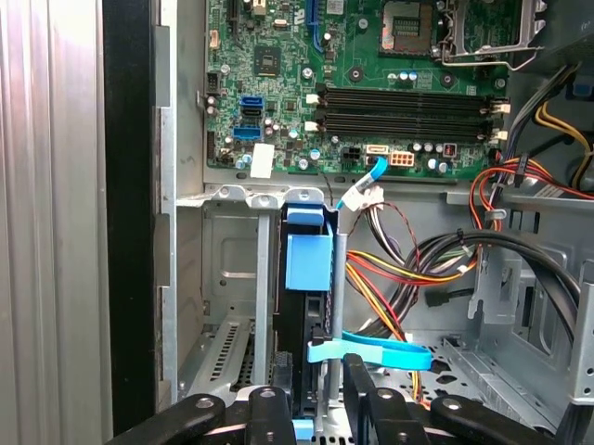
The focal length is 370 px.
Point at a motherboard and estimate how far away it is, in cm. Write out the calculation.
Position in the image: (343, 83)
Opposite edges: (205, 89), (505, 89)
Size in pixels = 505 - 205 = 300 px
True size ≈ 24.4 cm
Depth = focal length * true size / size in pixels = 370 * 24.4 / 300 = 30.1 cm
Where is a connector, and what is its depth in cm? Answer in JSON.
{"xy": [399, 158], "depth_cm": 29.5}
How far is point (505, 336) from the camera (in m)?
0.291
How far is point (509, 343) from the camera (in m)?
0.285
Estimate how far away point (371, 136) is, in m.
0.300
